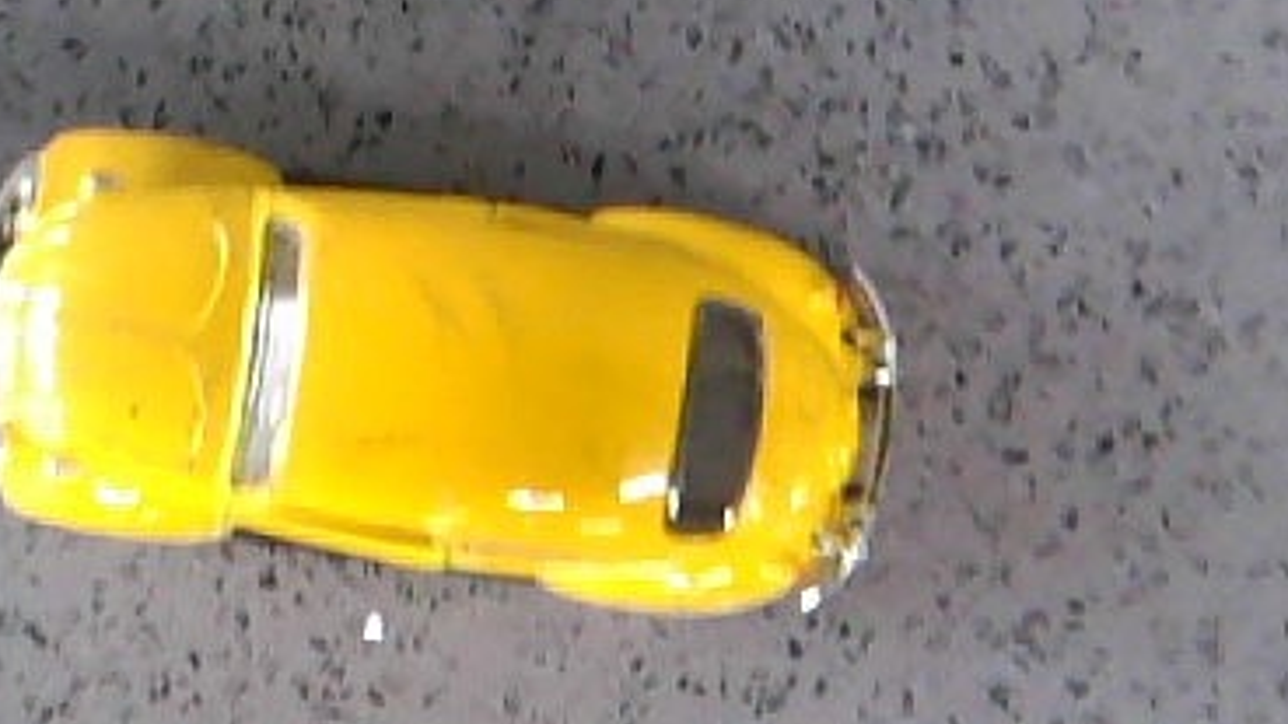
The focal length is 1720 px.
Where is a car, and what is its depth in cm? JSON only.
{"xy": [628, 407], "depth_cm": 18.9}
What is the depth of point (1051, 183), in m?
0.221
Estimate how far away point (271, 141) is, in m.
0.225
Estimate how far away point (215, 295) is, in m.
0.193
